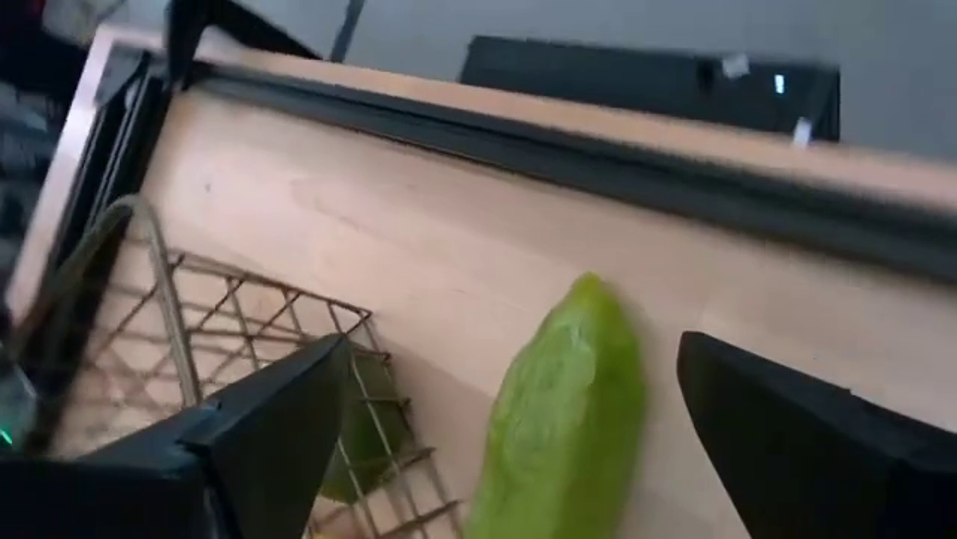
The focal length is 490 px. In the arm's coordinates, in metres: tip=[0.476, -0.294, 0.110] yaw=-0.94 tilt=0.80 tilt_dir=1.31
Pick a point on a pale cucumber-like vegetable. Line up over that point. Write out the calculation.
Pale cucumber-like vegetable: pixel (567, 412)
Going straight down, the gripper lands at: (613, 363)
Gap right in the picture ≈ -0.015 m
Gap up in the picture ≈ -0.016 m
Picture right, in the arm's axes = (cos(yaw), sin(yaw)) = (cos(-0.94), sin(-0.94)) = (0.590, -0.808)
Picture up, in the arm's axes = (-sin(yaw), cos(yaw)) = (0.808, 0.590)
Move = gap right × picture right + gap up × picture up = -0.015 × (0.590, -0.808) + (-0.016) × (0.808, 0.590) = (-0.022, 0.003) m
New position = tip + move = (0.476, -0.294) + (-0.022, 0.003) = (0.454, -0.291) m
Length of the move = √((-0.022)² + 0.003²) = 0.022 m
Lined up before moving (within 0.02 m)? 0.022 ≥ 0.02, so no
